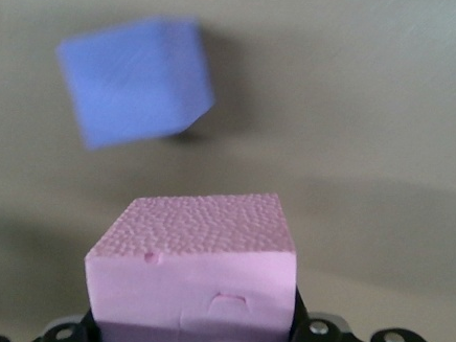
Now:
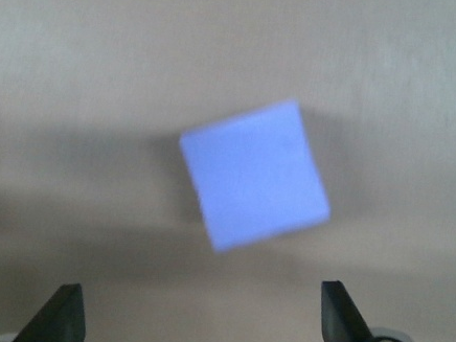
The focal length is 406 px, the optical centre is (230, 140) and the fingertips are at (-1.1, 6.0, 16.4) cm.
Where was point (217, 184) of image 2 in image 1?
[91, 88]
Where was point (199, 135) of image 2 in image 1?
[80, 42]
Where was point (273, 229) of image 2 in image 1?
[137, 135]
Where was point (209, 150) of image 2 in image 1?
[89, 57]
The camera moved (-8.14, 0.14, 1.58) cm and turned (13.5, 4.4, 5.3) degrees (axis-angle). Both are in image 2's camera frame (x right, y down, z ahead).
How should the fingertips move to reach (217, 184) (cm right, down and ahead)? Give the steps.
Match in image 1: (91, 88)
Lens distortion: small
With the camera's turn undone = (91, 88) rotated by (-13.5, -4.4, -5.3) degrees = (55, 199)
Disparity in x = 55 − 217 = -162 px
Pixels from centre = 55 − 230 = -175 px
Depth = (focal length × move right − pixels from centre × move ahead) / disparity = (406 × (-8.14) − (-175) × 1.58) / (-162) = (-3304.84 − (-276.5)) / (-162) = -3028.34 / (-162) = 18.7 cm
Right of the camera = (x − centre x) × depth / focal length = (217 − 230) × 18.7 / 406 = -0.6 cm
Down from the camera = (y − centre y) × depth / focal length = (184 − 140) × 18.7 / 406 = 2.0 cm
Offset = (right, down, depth) − fingertips = (-0.6, 2.0, 18.7) − (-1.1, 6.0, 16.4) = (0.5, -4.0, 2.3) cm
Between the fingers? no
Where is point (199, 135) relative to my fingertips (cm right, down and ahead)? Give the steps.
Match in image 1: (80, 42)
Lens distortion: small
With the camera's turn undone = (80, 42) rotated by (-13.5, -4.4, -5.3) degrees = (43, 154)
Disparity in x = 43 − 199 = -156 px
Pixels from centre = 43 − 230 = -187 px
Depth = (focal length × move right − pixels from centre × move ahead) / disparity = (406 × (-8.14) − (-187) × 1.58) / (-156) = (-3304.84 − (-295.46)) / (-156) = -3009.38 / (-156) = 19.3 cm
Right of the camera = (x − centre x) × depth / focal length = (199 − 230) × 19.3 / 406 = -1.5 cm
Down from the camera = (y − centre y) × depth / focal length = (135 − 140) × 19.3 / 406 = -0.2 cm
Offset = (right, down, depth) − fingertips = (-1.5, -0.2, 19.3) − (-1.1, 6.0, 16.4) = (-0.4, -6.2, 2.9) cm
Between the fingers? no
